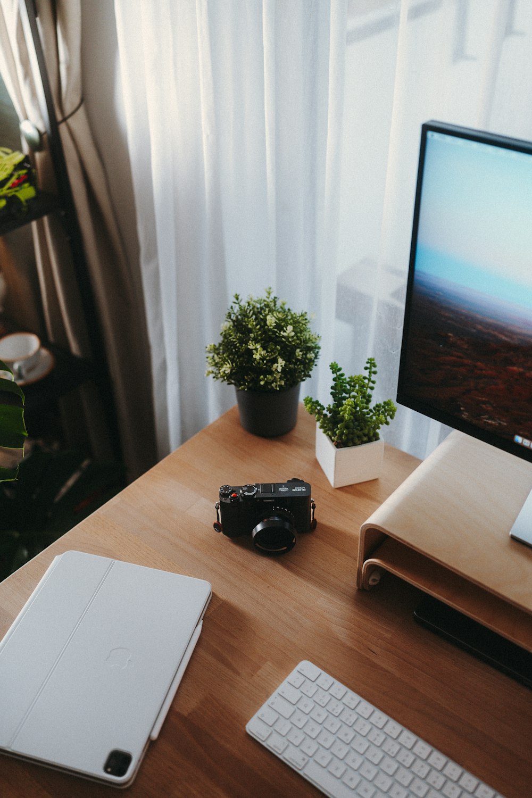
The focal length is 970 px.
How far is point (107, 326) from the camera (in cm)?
186.9
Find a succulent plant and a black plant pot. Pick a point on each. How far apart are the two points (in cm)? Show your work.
Succulent plant: pixel (351, 408), depth ≈ 132.1 cm
Black plant pot: pixel (268, 411), depth ≈ 145.3 cm
Gap in the image plane ≈ 11.4 cm
Depth gap = 145.3 - 132.1 = 13.2 cm
Total distance = √(gap in the image plane² + depth gap²) = √(11.4² + 13.2²) = 17.4 cm
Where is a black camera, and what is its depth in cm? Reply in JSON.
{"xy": [266, 513], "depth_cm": 129.2}
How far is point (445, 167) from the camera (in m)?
1.090
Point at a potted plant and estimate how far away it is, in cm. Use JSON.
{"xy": [264, 360], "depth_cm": 139.1}
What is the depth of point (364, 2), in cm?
125.8
